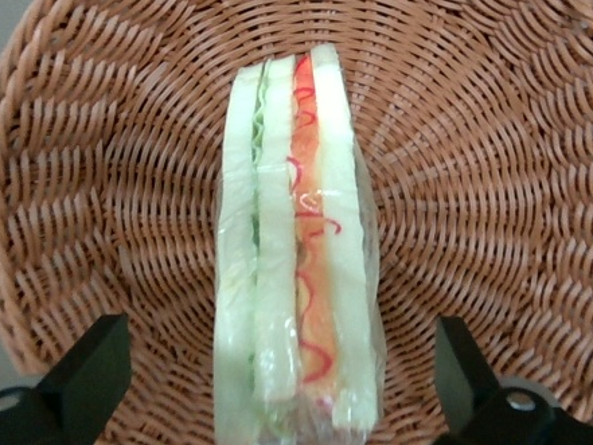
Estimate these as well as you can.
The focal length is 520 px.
Give the pixel coordinates of a sandwich.
Answer: <293, 231>
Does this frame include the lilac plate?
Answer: no
